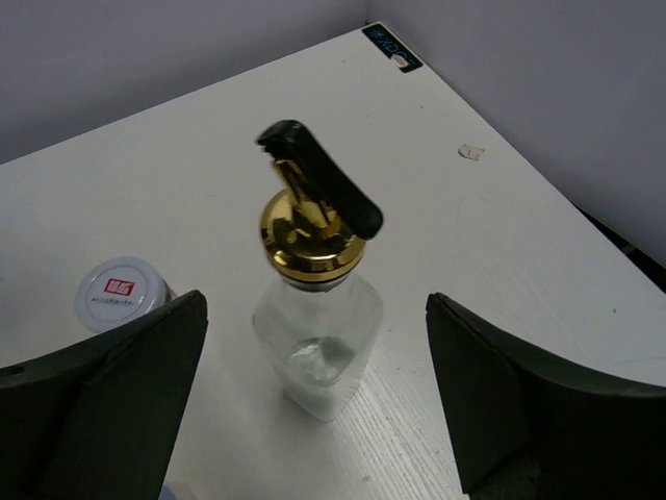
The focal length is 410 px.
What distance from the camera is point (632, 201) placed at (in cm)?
42.1

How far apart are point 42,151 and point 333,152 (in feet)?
1.139

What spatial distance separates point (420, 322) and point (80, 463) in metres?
0.338

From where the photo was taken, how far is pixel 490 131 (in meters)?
0.501

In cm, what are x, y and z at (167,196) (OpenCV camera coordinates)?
(-18.5, -6.7, 45.2)

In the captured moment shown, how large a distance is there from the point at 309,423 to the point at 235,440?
0.206 ft

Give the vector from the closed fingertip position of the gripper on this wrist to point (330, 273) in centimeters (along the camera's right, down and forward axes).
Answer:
(0.5, -1.1, -2.2)

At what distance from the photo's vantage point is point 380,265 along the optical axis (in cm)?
41.5

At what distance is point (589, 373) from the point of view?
0.079 meters

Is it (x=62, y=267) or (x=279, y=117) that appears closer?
(x=62, y=267)

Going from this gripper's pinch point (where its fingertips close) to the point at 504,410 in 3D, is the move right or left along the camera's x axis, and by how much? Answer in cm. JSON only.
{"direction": "right", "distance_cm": 4.1}

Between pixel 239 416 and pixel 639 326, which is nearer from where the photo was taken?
pixel 239 416

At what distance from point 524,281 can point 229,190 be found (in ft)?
1.077

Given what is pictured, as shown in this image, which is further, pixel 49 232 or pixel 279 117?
pixel 279 117

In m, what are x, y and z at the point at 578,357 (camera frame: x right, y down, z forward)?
(0.226, 0.094, 0.373)

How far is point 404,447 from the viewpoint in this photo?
33.7cm

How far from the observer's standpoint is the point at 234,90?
0.531 meters

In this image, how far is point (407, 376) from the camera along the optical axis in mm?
364

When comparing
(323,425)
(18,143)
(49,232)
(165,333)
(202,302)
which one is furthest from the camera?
(18,143)

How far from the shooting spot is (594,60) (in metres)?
0.383

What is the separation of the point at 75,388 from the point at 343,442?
0.980 ft

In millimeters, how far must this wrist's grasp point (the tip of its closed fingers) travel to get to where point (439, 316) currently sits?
44

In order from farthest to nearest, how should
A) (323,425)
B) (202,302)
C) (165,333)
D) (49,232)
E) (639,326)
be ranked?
(49,232) > (639,326) > (323,425) > (202,302) > (165,333)

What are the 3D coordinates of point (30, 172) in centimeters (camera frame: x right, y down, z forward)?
(-35.0, -9.7, 46.6)

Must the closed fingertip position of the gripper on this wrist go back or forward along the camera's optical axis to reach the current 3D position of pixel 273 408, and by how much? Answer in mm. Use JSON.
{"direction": "forward", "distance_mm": 200}

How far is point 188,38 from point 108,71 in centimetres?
10.5

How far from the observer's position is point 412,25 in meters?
0.552
